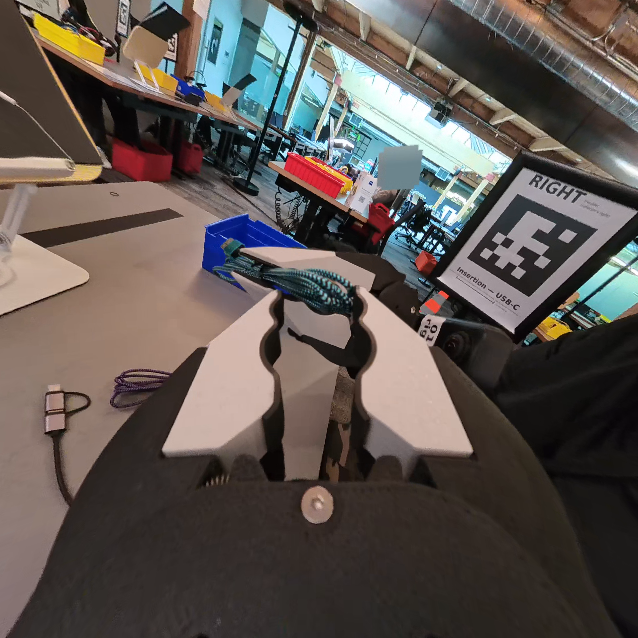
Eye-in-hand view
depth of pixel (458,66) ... 327.4 centimeters.
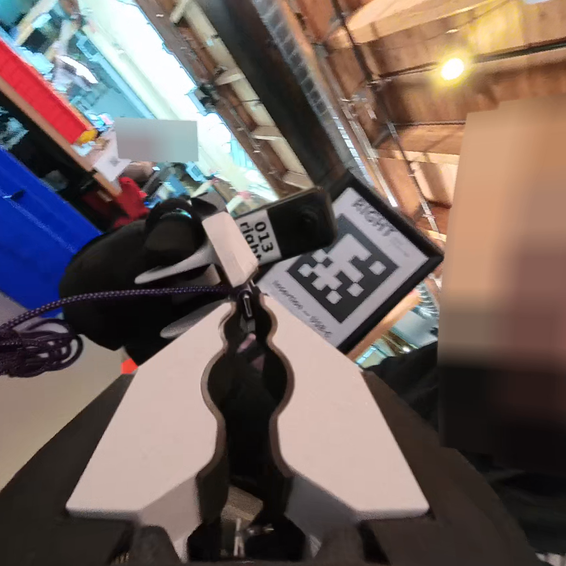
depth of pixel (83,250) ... 22.6 centimeters.
